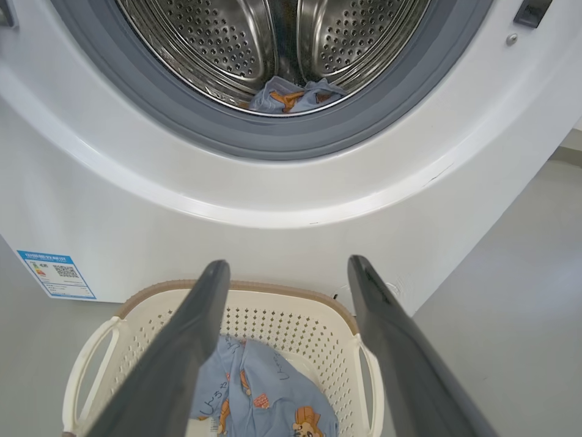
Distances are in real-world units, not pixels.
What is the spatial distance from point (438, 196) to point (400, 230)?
0.060m

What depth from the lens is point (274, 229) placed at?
344mm

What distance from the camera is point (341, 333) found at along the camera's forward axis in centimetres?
37.2

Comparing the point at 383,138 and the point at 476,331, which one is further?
the point at 476,331

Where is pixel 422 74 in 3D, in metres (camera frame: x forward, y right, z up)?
(0.243, 0.109, 0.119)

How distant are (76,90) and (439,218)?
374 mm

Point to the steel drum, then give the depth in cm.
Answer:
(287, 57), 52.3 cm

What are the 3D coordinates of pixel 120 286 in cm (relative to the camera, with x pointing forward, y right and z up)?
(41.8, -23.5, -9.4)

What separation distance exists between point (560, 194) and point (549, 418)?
82.0cm

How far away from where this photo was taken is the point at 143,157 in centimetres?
29.1

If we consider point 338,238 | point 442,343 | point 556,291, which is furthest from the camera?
point 556,291

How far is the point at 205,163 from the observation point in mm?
300

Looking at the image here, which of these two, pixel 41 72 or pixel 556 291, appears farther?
pixel 556 291

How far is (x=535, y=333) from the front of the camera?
21.48 inches

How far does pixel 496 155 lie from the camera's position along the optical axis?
0.279 meters

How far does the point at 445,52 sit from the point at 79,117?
31.0cm

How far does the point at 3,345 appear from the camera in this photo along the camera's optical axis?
1.312 ft

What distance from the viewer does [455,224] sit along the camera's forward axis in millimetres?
345
